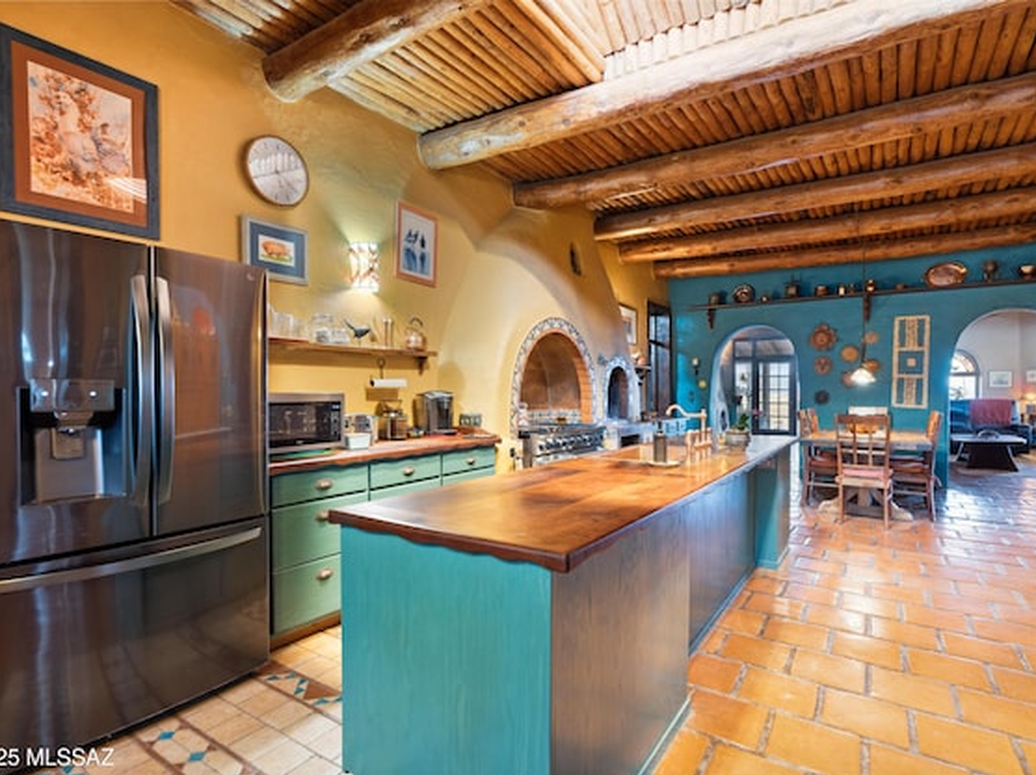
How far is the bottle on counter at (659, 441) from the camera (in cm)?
268.6
